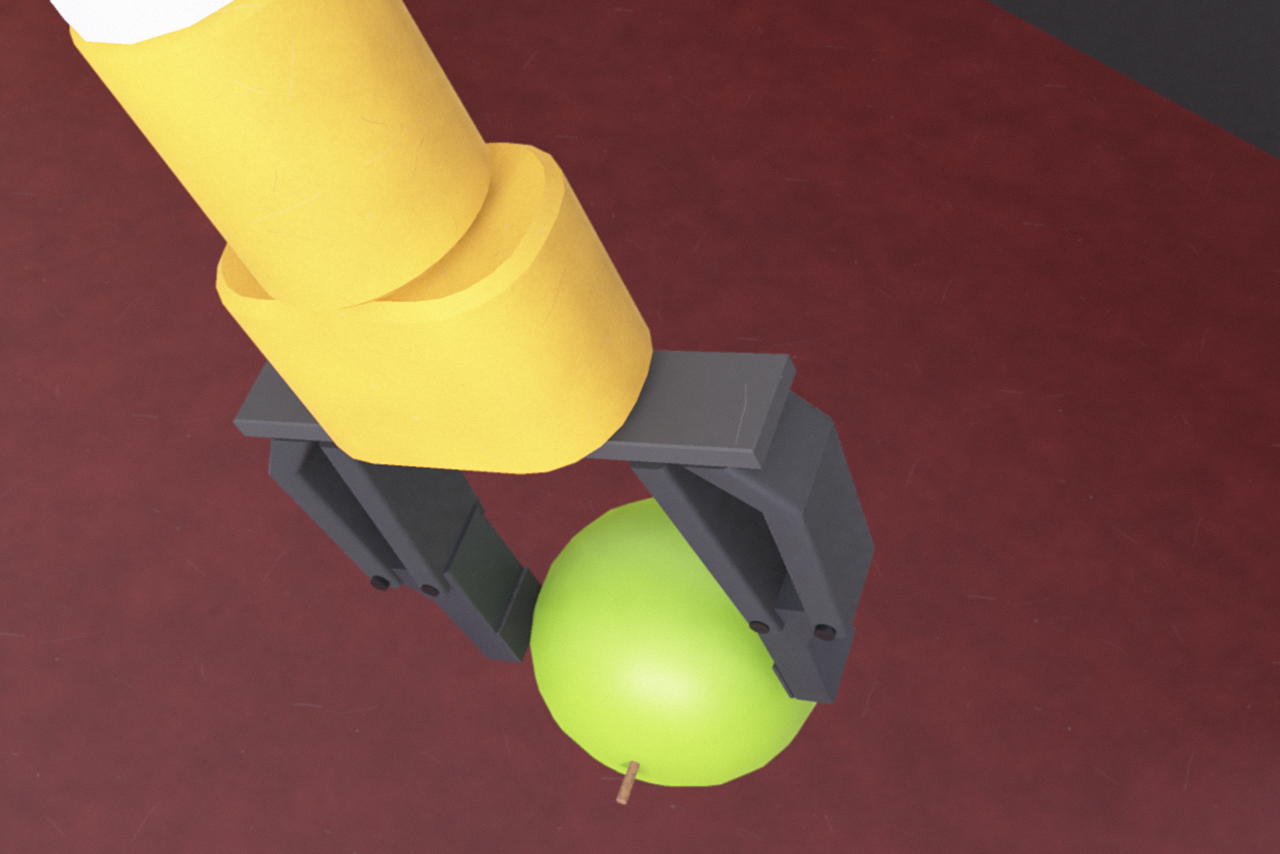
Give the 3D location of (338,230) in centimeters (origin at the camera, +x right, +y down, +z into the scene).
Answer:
(-5.0, -3.3, 28.9)

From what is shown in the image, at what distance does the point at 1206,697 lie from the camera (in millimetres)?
1569

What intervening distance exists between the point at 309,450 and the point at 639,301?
1522 millimetres

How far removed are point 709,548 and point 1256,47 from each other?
1915mm

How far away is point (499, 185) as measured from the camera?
31.3 cm

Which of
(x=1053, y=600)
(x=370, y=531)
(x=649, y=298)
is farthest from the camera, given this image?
(x=649, y=298)

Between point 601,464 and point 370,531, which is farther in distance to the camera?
point 601,464

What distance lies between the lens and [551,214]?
1.002ft

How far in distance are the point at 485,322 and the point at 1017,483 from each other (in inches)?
58.82

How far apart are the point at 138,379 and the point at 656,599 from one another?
4.863 feet

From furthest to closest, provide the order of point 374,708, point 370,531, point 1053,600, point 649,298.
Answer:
point 649,298 → point 1053,600 → point 374,708 → point 370,531

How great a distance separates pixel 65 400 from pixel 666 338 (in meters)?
0.621

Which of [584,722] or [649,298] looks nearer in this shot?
[584,722]

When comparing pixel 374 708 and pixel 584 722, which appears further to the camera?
pixel 374 708

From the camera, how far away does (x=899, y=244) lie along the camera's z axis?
77.98 inches

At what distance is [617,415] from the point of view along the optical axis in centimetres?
33.0

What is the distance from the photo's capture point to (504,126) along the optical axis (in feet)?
6.893

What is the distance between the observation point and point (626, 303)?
1.086 feet

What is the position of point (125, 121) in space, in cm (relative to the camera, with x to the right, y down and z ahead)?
(-61.4, -36.5, 207.8)

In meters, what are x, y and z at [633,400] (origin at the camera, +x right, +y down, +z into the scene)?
(-0.001, -0.005, 0.333)

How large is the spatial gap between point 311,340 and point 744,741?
0.153 m

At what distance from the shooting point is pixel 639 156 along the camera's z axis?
6.797 ft

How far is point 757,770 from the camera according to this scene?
149.8 cm
